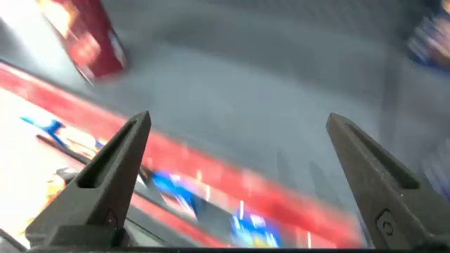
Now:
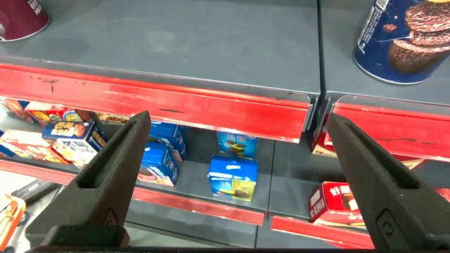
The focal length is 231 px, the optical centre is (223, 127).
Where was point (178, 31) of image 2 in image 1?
[238, 108]
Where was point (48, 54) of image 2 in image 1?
[122, 106]
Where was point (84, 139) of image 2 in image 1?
hidden
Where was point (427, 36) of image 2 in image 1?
out of view
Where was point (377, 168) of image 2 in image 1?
on the gripper
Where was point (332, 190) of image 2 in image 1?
out of view
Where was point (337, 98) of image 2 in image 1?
hidden
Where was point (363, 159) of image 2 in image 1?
on the gripper
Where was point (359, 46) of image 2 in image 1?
hidden
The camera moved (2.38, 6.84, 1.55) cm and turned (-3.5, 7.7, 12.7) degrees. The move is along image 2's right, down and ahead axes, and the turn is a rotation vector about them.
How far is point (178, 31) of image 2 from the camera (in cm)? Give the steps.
Match in image 1: (238, 108)
Lens distortion: small
With the camera's turn undone = (238, 108) rotated by (3.5, -7.7, -12.7) degrees = (201, 94)
Parallax in y = 94 - 31 = 63 px
Pixels from centre = 94 - 127 = -33 px
Depth = (focal length × move down - pixels from centre × move ahead) / parallax = (231 × 6.84 - (-33) × 1.55) / 63 = (1580.04 - (-51.15)) / 63 = 1631.19 / 63 = 25.9 cm
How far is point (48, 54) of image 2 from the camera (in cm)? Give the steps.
Match in image 1: (122, 106)
Lens distortion: small
With the camera's turn undone = (122, 106) rotated by (3.5, -7.7, -12.7) degrees = (78, 118)
Parallax in y = 118 - 54 = 64 px
Pixels from centre = 118 - 127 = -9 px
Depth = (focal length × move down - pixels from centre × move ahead) / parallax = (231 × 6.84 - (-9) × 1.55) / 64 = (1580.04 - (-13.95)) / 64 = 1593.99 / 64 = 24.9 cm
